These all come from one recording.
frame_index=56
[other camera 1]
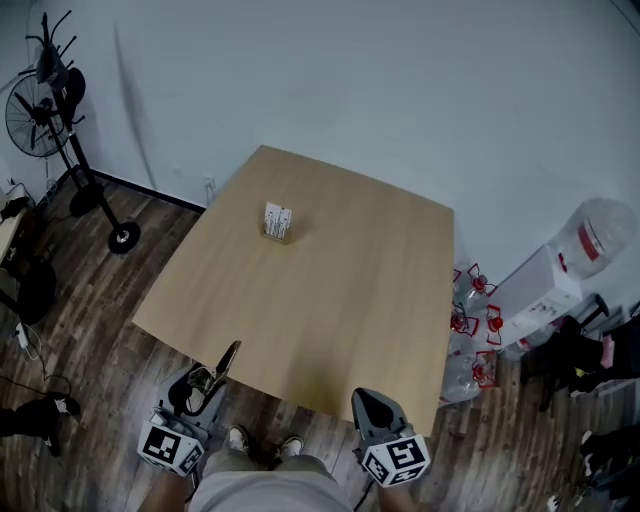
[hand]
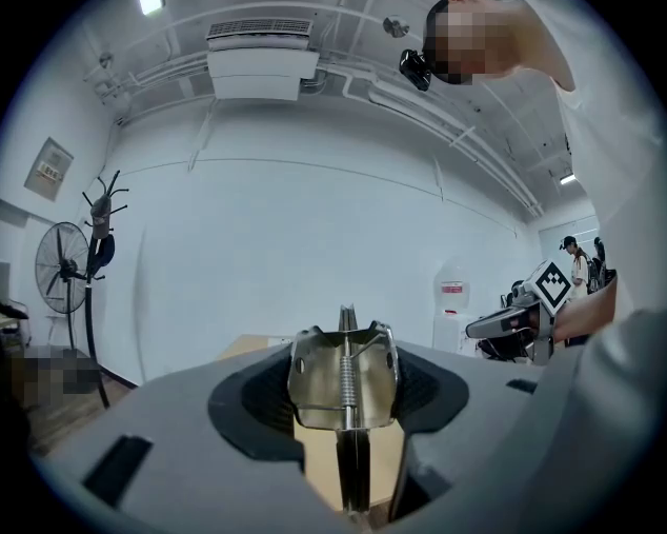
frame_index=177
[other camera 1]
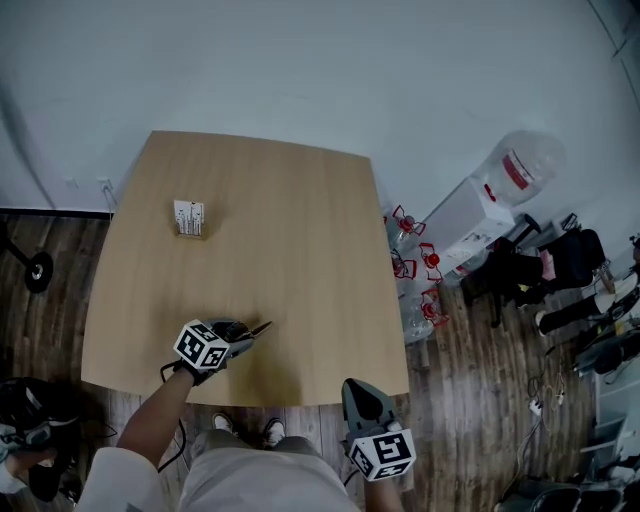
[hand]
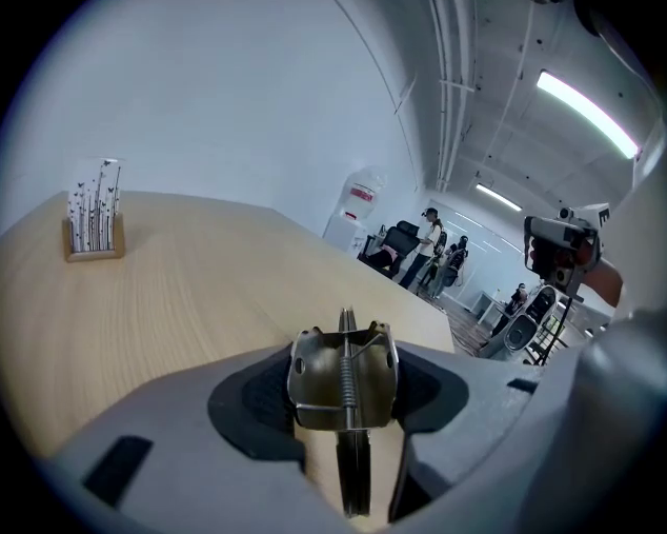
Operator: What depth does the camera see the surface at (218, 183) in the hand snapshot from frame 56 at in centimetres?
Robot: The distance from the camera to the surface at (218, 183) in the hand snapshot from frame 56 is 104.2cm.
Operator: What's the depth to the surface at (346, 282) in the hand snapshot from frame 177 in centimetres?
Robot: The distance from the camera to the surface at (346, 282) in the hand snapshot from frame 177 is 38.7cm.
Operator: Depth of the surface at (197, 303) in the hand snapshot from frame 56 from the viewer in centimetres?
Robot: The range from the camera to the surface at (197, 303) in the hand snapshot from frame 56 is 92.0cm.
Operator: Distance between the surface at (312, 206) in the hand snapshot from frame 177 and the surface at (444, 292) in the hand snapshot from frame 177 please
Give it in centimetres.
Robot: The real-world distance between the surface at (312, 206) in the hand snapshot from frame 177 and the surface at (444, 292) in the hand snapshot from frame 177 is approximately 460.9cm.
